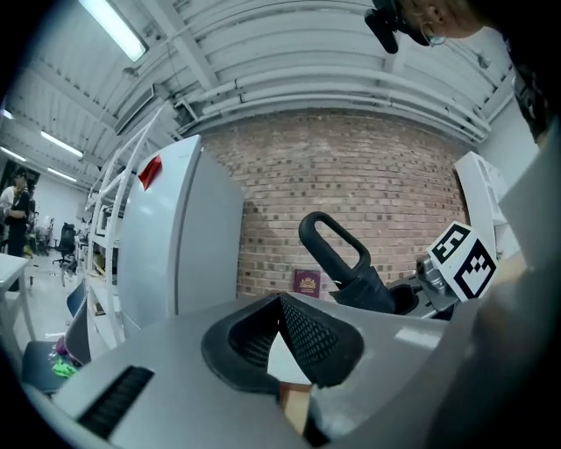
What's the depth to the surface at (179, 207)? 41.0 cm
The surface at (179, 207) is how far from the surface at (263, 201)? 65.9 cm
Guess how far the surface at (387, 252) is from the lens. 77.9 cm
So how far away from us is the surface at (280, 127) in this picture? 114.7 cm
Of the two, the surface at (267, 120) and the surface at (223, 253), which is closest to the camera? the surface at (223, 253)
